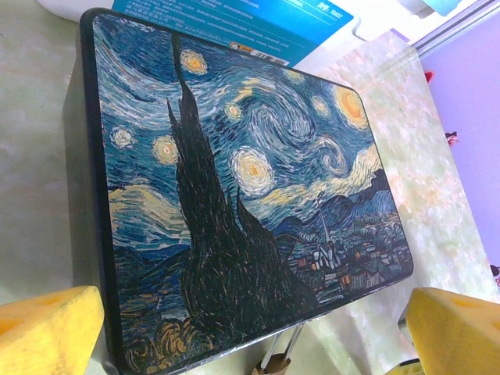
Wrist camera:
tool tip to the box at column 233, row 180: 8.5 centimeters.
